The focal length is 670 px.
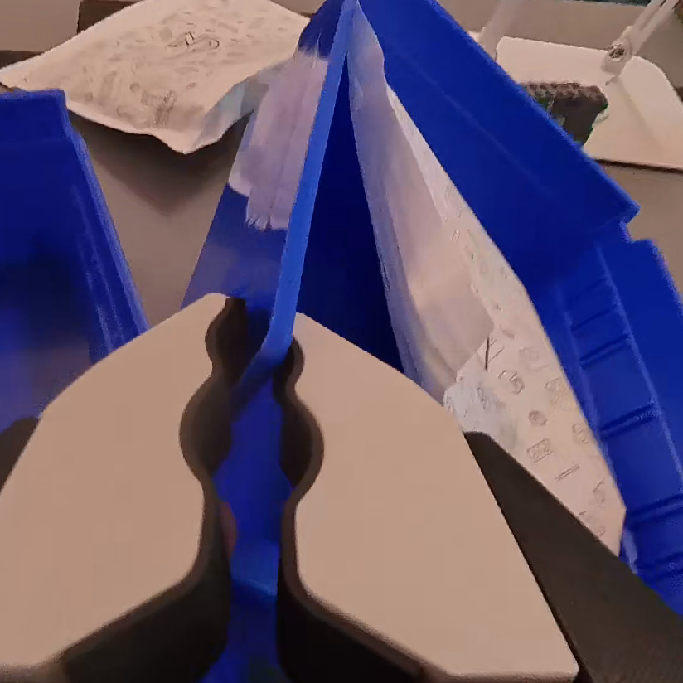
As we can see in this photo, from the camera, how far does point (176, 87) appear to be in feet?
1.42

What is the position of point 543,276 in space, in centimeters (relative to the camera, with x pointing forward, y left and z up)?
(41.0, -11.2, 3.6)

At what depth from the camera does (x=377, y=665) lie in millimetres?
66

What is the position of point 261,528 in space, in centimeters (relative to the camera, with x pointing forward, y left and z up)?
(15.2, 2.0, -4.4)

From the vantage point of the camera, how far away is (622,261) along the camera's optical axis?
37.4cm

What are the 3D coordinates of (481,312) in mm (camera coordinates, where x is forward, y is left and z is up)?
(220, -42, 8)

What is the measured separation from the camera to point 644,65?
2.201ft

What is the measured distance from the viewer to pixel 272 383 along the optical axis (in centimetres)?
12.4

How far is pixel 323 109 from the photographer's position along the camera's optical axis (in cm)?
16.7

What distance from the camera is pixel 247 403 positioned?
0.13 m

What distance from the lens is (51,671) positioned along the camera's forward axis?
0.06 metres

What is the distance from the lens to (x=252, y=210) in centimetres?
18.0
